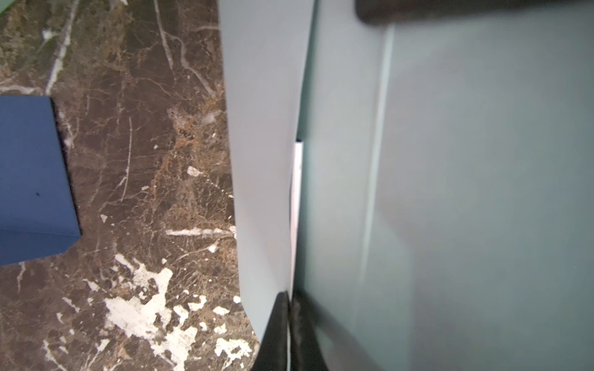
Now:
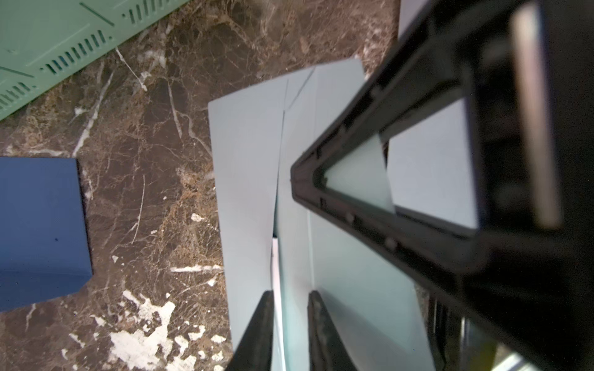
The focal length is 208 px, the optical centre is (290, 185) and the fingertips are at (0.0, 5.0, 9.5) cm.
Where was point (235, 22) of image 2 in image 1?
out of view
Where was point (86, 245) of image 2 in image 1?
[71, 202]
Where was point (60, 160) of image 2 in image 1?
[32, 99]
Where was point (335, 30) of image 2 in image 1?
out of view
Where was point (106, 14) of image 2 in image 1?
out of view
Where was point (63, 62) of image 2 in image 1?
out of view
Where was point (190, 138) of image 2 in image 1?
[183, 69]
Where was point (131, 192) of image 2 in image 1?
[117, 139]
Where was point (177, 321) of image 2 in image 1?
[175, 290]
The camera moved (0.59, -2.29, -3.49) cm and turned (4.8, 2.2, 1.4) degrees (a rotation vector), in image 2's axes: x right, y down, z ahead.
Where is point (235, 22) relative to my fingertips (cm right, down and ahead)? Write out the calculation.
In image 1: out of view, so can't triangulate
Depth ≈ 16.6 cm
Right of the camera ≈ -4.4 cm
Down from the camera ≈ -12.2 cm
From the fingertips = (right, down, depth) − fingertips = (-4.4, -12.2, 16.6) − (0.0, 5.0, 9.5) = (-4.4, -17.2, 7.1) cm
Between the fingers? no
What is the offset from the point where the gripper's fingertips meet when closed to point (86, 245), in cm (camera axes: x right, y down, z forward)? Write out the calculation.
In image 1: (71, 202)
Lens distortion: small
With the camera's turn undone = (71, 202) rotated by (-4.8, -2.2, -1.4) degrees = (51, 227)
Shift in x = 51 − 86 = -35 px
Pixels from centre = 51 − 290 = -239 px
Depth = (focal length × move right − pixels from centre × move ahead) ÷ shift = (208 × 0.59 − (-239) × (-3.49)) ÷ (-35) = (122.72 − 834.11) ÷ (-35) = -711.39 ÷ (-35) = 20.3 cm
Right of the camera ≈ -20.0 cm
Down from the camera ≈ 5.6 cm
From the fingertips = (right, down, depth) − fingertips = (-20.0, 5.6, 20.3) − (0.0, 5.0, 9.5) = (-20.0, 0.6, 10.8) cm
Between the fingers? no
